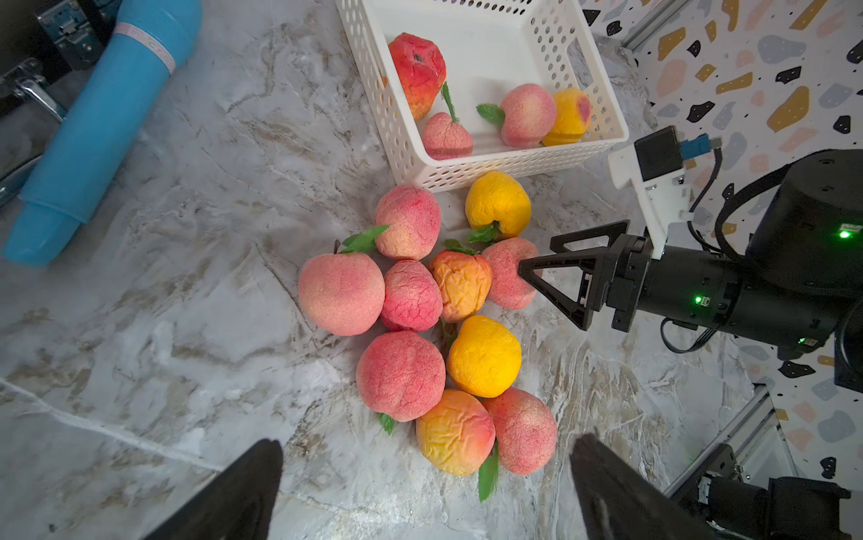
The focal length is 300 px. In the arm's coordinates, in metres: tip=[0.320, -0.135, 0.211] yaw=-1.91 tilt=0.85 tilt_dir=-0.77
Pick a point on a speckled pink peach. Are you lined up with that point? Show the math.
Speckled pink peach: pixel (400, 368)
Spot straight below the gripper: (330, 402)
Error right in the picture ≈ 0.040 m
Error up in the picture ≈ 0.027 m
Picture right, in the arm's axes = (cos(yaw), sin(yaw)) = (cos(-1.91), sin(-1.91)) = (-0.333, -0.943)
Picture up, in the arm's axes = (-sin(yaw), cos(yaw)) = (0.943, -0.333)
Move = error right × picture right + error up × picture up = 0.040 × (-0.333, -0.943) + 0.027 × (0.943, -0.333) = (0.012, -0.047) m
Target = tip + move = (0.320, -0.135) + (0.012, -0.047) = (0.332, -0.182) m
Length of the move = √(0.012² + (-0.047)²) = 0.049 m
Lined up (within 0.02 m)? 0.049 ≥ 0.02, so no
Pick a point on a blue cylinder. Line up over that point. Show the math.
Blue cylinder: pixel (73, 173)
Spot straight below the gripper: (330, 402)
Error right in the picture ≈ -0.183 m
Error up in the picture ≈ 0.144 m
Picture right, in the arm's axes = (cos(yaw), sin(yaw)) = (cos(-1.91), sin(-1.91)) = (-0.333, -0.943)
Picture up, in the arm's axes = (-sin(yaw), cos(yaw)) = (0.943, -0.333)
Move = error right × picture right + error up × picture up = -0.183 × (-0.333, -0.943) + 0.144 × (0.943, -0.333) = (0.197, 0.125) m
Target = tip + move = (0.320, -0.135) + (0.197, 0.125) = (0.517, -0.010) m
Length of the move = √(0.197² + 0.125²) = 0.233 m
Lined up to begin with (within 0.02 m)? 0.233 ≥ 0.02, so no
